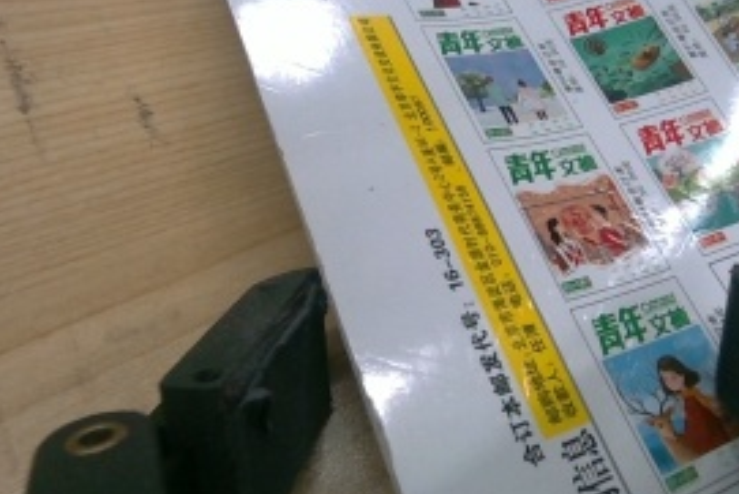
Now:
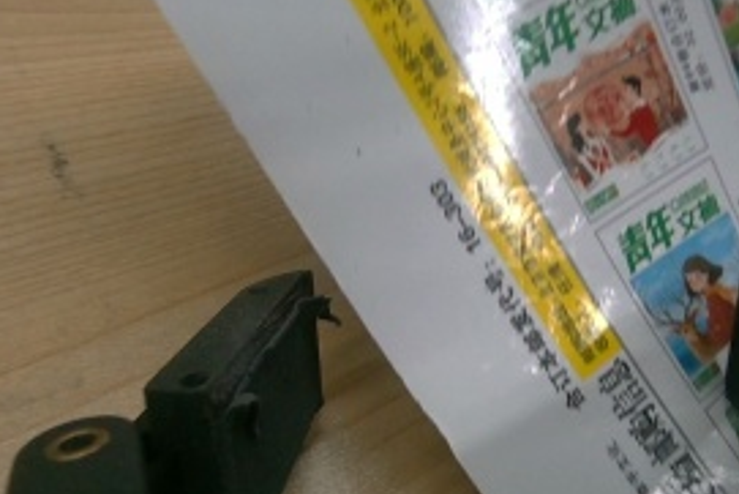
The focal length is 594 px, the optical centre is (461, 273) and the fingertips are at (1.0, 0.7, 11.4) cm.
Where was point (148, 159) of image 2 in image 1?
[225, 109]
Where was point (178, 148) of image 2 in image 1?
[252, 98]
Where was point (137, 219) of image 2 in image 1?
[218, 165]
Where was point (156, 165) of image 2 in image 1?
[233, 114]
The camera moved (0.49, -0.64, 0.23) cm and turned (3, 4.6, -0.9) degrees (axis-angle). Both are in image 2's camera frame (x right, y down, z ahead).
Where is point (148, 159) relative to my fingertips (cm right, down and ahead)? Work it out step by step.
Match in image 1: (225, 109)
Lens distortion: small
Corrected for the turn = (225, 109) rotated by (-3, -4.6, 0.9) degrees = (174, 133)
Shift in x = 174 − 148 = 26 px
Pixels from centre = 174 − 461 = -287 px
Depth = (focal length × move right − pixels from centre × move ahead) ÷ shift = (594 × 0.49 − (-287) × 0.23) ÷ 26 = (291.06 − (-66.01)) ÷ 26 = 357.07 ÷ 26 = 13.7 cm
Right of the camera = (x − centre x) × depth ÷ focal length = (148 − 461) × 13.7 ÷ 594 = -7.2 cm
Down from the camera = (y − centre y) × depth ÷ focal length = (159 − 273) × 13.7 ÷ 594 = -2.6 cm
From the fingertips = (right, down, depth) − fingertips = (-7.2, -2.6, 13.7) − (1.0, 0.7, 11.4) = (-8.2, -3.3, 2.3) cm
Would the fingertips close on that exact spot? no
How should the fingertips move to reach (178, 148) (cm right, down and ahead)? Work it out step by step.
Match in image 1: (252, 98)
Lens distortion: small
Corrected for the turn = (252, 98) rotated by (-3, -4.6, 0.9) degrees = (203, 123)
Shift in x = 203 − 178 = 25 px
Pixels from centre = 203 − 461 = -258 px
Depth = (focal length × move right − pixels from centre × move ahead) ÷ shift = (594 × 0.49 − (-258) × 0.23) ÷ 25 = (291.06 − (-59.34)) ÷ 25 = 350.4 ÷ 25 = 14.0 cm
Right of the camera = (x − centre x) × depth ÷ focal length = (178 − 461) × 14.0 ÷ 594 = -6.7 cm
Down from the camera = (y − centre y) × depth ÷ focal length = (148 − 273) × 14.0 ÷ 594 = -2.9 cm
From the fingertips = (right, down, depth) − fingertips = (-6.7, -2.9, 14.0) − (1.0, 0.7, 11.4) = (-7.7, -3.6, 2.6) cm
Would the fingertips close on that exact spot? no
